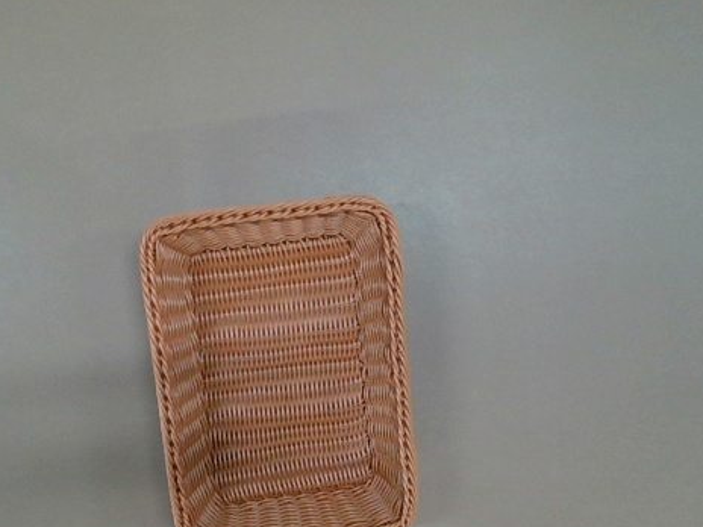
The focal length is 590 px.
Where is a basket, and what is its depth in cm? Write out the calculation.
Location: (276, 300)
Edges: (157, 391), (406, 363)
Size in the image = sqrt((406 - 157)^2 + (391 - 363)^2) = 251 px
Real size ≈ 24.1 cm
Distance from the camera = focal length * real size / size in the image = 590 * 24.1 / 251 = 56.6 cm
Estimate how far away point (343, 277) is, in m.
0.609
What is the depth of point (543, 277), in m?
0.612
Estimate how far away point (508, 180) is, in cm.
59.9
